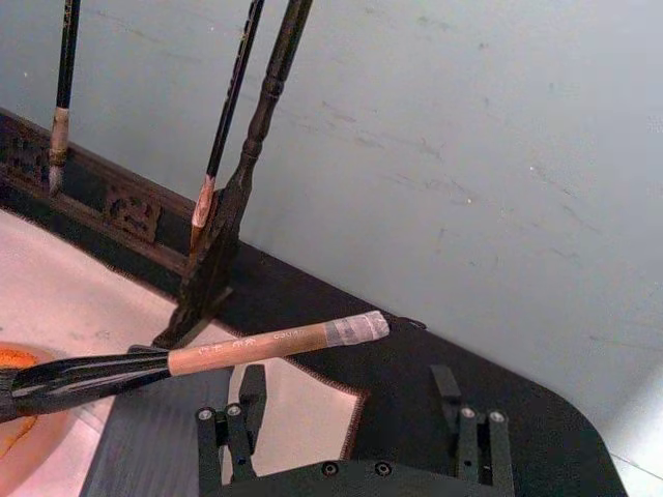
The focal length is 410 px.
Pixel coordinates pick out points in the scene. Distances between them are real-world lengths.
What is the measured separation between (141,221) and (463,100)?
0.993 feet

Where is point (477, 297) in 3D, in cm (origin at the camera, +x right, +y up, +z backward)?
(16.3, -5.4, -44.7)

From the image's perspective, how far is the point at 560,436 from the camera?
1.262 feet

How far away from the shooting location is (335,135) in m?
0.427

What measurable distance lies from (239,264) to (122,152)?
219 millimetres

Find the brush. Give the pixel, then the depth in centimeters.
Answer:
(238,351), 17.5 centimeters

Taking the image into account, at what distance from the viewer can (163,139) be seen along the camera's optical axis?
1.592ft

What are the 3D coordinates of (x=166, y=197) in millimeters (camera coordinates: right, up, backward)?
(-117, 37, -292)

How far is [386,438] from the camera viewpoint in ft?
1.019

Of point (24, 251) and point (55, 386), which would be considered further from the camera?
point (24, 251)

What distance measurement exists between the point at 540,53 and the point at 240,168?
282 millimetres

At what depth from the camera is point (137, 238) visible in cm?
31.6

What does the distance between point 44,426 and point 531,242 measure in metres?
0.425

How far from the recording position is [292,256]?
492 mm

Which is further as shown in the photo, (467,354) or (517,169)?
(467,354)

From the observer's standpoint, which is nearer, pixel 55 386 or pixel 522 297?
pixel 55 386

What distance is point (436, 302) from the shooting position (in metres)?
0.462

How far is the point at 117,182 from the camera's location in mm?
301
